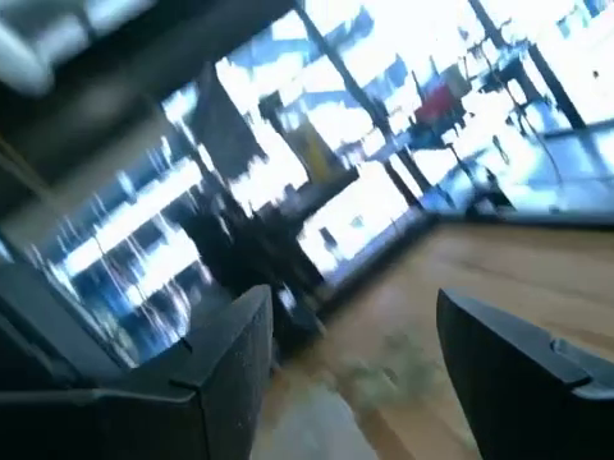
Input: is point (435, 256) nearer to camera compared to point (541, 26)
Output: yes
Input: What's the distance from my viewpoint to point (91, 298)? I need it in feet. Just the number.
Output: 8.8
Input: Could you estimate how far point (82, 107) is from the camera? I need it in feet. Just the number.
Output: 8.4
Input: What distance is point (316, 33) from the camera at? I need it in feet. Just the number.
Output: 9.3
Input: Let me know whether point (536, 59) is farther from the camera than 24 feet.
Output: no
Input: How far is point (536, 59) from point (91, 298)? I need it in feet. Just the number.
Output: 11.7
Input: How far is point (541, 26) away from point (82, 107)? I need it in feet. Just the number.
Output: 10.8
Input: Compute the depth of point (330, 78) in camera coordinates. I need it in feet. Just the number.
Output: 9.4
